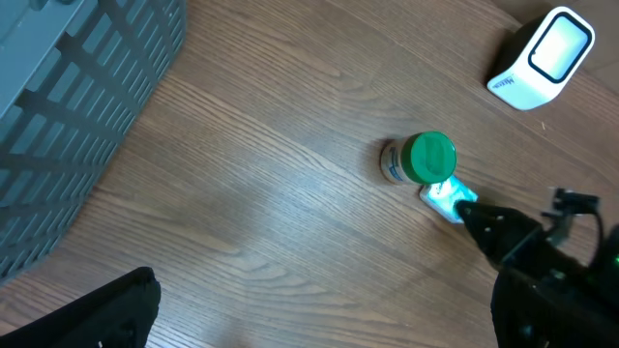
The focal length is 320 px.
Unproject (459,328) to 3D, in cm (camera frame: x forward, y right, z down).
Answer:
(47.9, 22.9, 23.6)

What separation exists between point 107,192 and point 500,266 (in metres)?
0.48

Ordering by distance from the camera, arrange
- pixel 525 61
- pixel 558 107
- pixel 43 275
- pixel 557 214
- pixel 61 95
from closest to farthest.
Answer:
pixel 61 95
pixel 43 275
pixel 557 214
pixel 525 61
pixel 558 107

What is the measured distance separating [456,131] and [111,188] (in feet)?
1.61

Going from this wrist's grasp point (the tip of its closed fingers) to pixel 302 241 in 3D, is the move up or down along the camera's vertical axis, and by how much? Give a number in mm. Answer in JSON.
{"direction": "down", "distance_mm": 56}

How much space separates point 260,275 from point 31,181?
0.887 ft

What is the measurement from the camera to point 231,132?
0.41 metres

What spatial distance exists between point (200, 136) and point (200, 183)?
6.0cm

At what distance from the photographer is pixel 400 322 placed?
456 mm

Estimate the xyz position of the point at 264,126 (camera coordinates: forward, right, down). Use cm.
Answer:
(42.2, -6.2, -6.6)

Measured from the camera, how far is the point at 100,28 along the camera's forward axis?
0.620ft

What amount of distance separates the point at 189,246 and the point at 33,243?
0.16 meters

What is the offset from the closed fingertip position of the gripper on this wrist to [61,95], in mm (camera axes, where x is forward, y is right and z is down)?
(92, -150, -82)

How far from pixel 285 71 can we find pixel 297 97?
39mm

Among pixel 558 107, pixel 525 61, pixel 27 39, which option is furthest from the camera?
pixel 558 107

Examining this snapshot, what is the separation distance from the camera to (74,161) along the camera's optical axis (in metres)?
0.26

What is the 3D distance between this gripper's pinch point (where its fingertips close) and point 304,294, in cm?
35.3

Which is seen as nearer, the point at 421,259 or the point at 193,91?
the point at 193,91

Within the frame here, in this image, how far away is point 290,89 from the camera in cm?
43.3

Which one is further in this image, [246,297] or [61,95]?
[246,297]

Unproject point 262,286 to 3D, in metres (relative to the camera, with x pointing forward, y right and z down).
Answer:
(0.412, -0.063, 0.147)

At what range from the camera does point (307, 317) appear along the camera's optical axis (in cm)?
42.4

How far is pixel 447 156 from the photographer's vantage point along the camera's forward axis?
1.273ft

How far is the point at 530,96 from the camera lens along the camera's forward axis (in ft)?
1.56

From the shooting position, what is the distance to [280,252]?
420 millimetres

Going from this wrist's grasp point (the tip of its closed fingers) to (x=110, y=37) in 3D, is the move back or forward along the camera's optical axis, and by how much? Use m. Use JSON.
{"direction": "forward", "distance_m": 0.110}

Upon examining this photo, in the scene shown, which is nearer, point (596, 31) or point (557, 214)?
point (557, 214)
